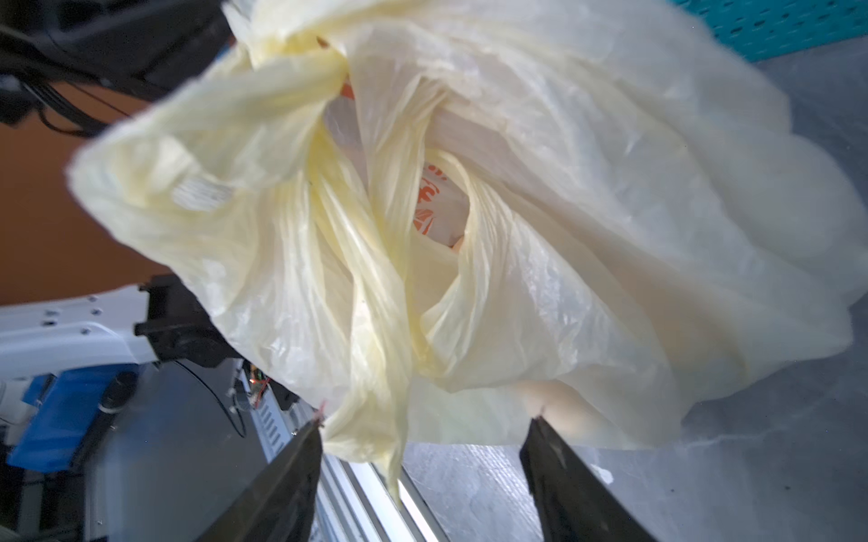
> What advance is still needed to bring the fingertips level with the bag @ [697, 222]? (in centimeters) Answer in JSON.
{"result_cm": 1.9}
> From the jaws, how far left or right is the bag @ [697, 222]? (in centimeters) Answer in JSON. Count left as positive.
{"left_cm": -7.5}
